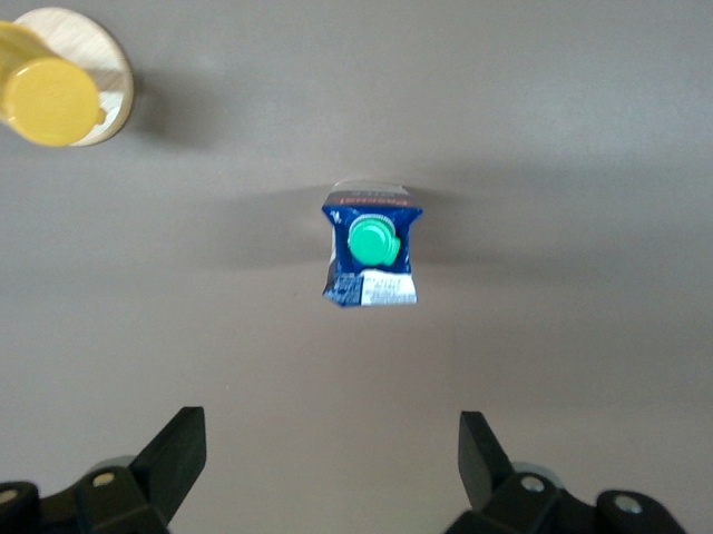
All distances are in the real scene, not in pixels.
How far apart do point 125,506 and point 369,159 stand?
42.4cm

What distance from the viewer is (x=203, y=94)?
0.454 metres

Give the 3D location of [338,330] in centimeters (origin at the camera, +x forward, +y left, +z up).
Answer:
(52.8, 2.7, -7.2)

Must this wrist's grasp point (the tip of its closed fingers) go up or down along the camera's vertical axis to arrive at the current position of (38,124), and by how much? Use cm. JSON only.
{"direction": "up", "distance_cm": 17.3}

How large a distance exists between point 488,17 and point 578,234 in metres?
0.255

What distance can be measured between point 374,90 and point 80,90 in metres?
0.267

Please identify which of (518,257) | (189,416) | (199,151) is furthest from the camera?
(518,257)

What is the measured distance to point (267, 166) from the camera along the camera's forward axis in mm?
475

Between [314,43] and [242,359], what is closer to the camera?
[314,43]

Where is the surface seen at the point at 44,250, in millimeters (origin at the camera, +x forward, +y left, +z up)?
(499, 369, 24)

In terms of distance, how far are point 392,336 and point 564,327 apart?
0.211 meters

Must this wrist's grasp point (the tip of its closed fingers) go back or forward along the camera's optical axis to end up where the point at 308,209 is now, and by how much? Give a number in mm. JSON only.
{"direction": "forward", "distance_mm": 324}

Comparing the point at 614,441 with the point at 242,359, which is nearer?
the point at 242,359

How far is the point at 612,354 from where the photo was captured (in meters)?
0.538

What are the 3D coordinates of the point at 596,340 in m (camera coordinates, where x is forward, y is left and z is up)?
(0.532, -0.294, -0.086)

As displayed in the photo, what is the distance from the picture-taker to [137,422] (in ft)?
1.843

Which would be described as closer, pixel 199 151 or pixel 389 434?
pixel 199 151

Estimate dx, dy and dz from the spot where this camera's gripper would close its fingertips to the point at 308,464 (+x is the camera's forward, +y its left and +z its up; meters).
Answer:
(0.415, 0.060, -0.198)

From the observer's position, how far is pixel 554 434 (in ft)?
1.867

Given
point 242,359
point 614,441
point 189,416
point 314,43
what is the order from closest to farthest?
point 189,416 → point 314,43 → point 242,359 → point 614,441

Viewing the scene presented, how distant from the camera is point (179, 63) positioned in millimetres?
446

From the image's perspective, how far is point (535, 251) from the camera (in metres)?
0.502

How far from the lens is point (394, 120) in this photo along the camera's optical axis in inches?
18.20

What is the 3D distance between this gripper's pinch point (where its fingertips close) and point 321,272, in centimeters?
35.1

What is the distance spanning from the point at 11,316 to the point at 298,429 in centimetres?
37.8

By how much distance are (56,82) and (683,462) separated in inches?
32.19

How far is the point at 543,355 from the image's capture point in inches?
21.16
